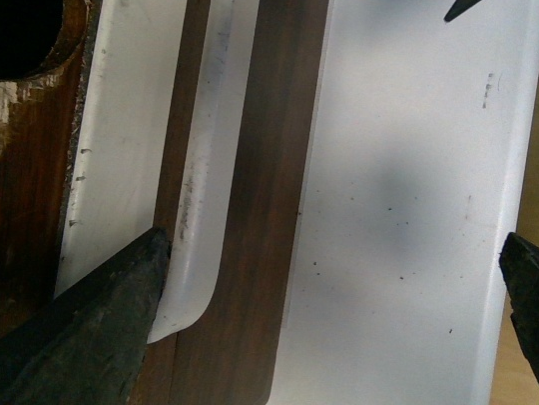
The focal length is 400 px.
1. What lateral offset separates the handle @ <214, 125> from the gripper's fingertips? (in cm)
left by 3.0
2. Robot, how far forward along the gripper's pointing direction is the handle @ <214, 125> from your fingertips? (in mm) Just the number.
11
